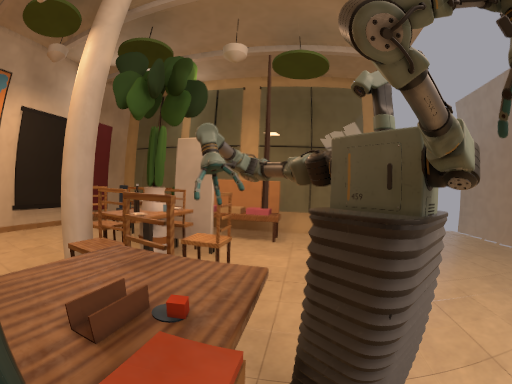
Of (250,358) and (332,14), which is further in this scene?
(332,14)

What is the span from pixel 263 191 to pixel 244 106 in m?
5.210

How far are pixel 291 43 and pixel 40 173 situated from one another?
6238 mm

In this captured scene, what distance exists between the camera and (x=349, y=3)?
0.245 metres

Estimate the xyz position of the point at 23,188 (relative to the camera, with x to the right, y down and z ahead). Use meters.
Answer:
(-4.915, -0.074, 3.381)

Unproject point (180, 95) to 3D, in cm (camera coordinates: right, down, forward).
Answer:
(-98.9, -126.4, 286.9)

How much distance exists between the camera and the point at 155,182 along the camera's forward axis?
9.851ft

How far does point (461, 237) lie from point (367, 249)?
714.7 cm

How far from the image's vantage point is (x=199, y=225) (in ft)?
12.503

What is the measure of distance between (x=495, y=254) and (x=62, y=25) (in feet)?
29.018

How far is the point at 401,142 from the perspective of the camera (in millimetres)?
476

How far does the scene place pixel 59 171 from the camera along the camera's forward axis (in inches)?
172.68

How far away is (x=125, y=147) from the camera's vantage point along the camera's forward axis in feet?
22.945

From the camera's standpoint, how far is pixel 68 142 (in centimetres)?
206.4

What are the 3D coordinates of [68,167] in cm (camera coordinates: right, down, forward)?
(-206.2, -26.9, 207.1)

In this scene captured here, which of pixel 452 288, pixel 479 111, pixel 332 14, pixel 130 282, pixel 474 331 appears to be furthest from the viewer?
pixel 479 111

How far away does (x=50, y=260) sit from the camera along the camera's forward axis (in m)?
2.337

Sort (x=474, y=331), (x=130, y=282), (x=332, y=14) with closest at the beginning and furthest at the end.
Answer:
(x=130, y=282)
(x=474, y=331)
(x=332, y=14)

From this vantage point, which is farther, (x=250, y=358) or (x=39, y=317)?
(x=250, y=358)

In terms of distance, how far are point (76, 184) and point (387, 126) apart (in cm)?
279.8

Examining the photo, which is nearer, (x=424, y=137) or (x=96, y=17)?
(x=424, y=137)

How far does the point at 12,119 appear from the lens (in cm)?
297.5

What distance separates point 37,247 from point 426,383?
4904 mm
